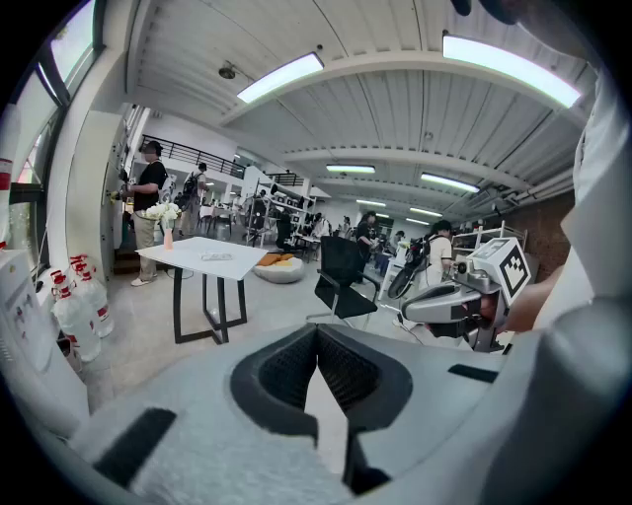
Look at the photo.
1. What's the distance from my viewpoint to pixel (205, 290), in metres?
Maybe 1.22 metres.
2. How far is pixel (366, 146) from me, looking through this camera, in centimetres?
270 centimetres, roughly.
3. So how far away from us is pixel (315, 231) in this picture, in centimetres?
About 461 centimetres from the camera.
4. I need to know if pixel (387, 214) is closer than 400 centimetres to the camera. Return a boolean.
False
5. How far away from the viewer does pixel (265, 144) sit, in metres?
Its depth is about 3.33 metres.
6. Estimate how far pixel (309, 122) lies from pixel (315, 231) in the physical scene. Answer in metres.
Around 2.95 metres, point to point.
